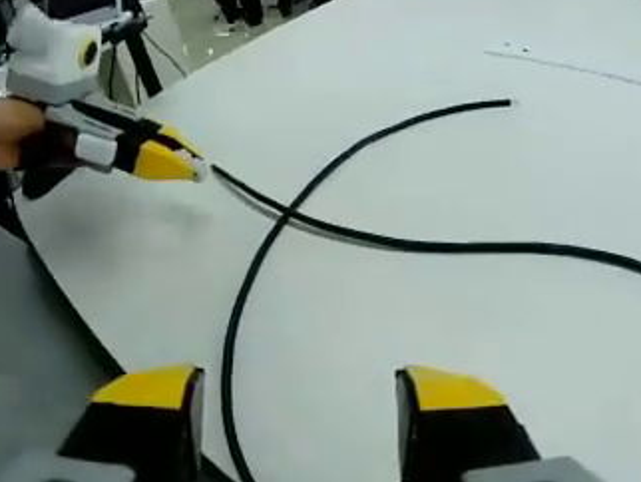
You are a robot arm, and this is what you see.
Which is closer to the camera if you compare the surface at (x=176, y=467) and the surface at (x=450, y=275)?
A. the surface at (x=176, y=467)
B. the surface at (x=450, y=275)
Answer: A. the surface at (x=176, y=467)
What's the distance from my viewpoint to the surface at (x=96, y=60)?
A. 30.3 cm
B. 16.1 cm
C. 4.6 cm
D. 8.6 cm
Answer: A. 30.3 cm
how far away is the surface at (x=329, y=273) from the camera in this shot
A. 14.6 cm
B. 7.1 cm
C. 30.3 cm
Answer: C. 30.3 cm
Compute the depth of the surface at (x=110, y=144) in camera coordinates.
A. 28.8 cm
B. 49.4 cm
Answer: A. 28.8 cm
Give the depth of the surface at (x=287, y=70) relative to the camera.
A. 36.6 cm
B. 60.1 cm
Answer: B. 60.1 cm
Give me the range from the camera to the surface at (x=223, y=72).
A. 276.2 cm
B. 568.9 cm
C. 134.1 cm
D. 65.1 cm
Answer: D. 65.1 cm
